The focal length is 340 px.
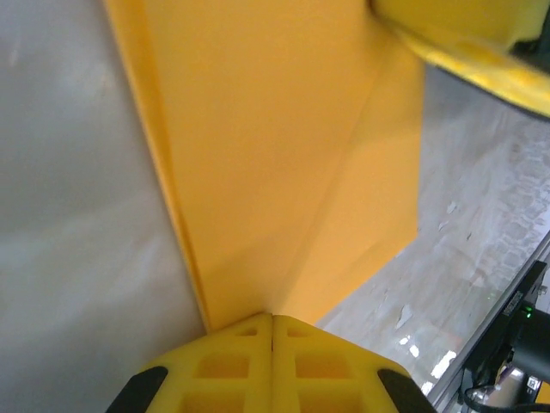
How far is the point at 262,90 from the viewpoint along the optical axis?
7.2 centimetres

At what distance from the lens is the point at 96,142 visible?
0.054 meters

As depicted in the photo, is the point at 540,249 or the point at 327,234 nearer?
the point at 327,234

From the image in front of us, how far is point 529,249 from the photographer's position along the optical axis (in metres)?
0.337

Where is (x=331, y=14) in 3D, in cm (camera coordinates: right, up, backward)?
(1.4, 4.5, -7.8)

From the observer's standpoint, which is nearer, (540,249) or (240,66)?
(240,66)

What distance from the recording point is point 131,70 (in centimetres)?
5.4

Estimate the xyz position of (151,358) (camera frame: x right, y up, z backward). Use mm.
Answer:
(-25, -32, -72)

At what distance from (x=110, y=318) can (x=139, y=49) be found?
4.8cm

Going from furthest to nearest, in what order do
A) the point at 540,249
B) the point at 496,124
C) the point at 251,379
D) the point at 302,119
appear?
the point at 540,249
the point at 496,124
the point at 302,119
the point at 251,379

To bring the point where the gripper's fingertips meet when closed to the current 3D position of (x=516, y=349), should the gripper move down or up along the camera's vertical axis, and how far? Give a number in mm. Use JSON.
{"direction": "down", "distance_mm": 99}

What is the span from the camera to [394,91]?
0.339ft

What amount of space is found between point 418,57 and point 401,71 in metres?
0.010

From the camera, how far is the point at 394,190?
121 millimetres

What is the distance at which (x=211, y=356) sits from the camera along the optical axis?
71 millimetres

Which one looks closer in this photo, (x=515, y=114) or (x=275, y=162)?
(x=275, y=162)

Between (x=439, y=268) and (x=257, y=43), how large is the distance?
154 mm

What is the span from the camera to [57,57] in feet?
0.155

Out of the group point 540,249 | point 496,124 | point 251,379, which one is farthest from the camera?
point 540,249

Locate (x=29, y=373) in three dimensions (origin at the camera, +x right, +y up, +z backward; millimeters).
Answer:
(-41, -28, -57)

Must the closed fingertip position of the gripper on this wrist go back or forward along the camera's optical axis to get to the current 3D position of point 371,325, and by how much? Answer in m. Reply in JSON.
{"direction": "forward", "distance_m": 0.045}

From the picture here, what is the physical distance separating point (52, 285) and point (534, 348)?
0.394 meters

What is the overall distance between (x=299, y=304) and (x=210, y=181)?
0.169ft

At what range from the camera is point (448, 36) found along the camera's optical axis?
0.237ft

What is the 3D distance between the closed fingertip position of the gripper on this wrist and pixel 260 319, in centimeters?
1.0

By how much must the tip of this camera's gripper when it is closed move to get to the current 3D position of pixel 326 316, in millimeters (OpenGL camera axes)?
(19, -2, -21)

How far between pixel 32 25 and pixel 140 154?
0.022 m
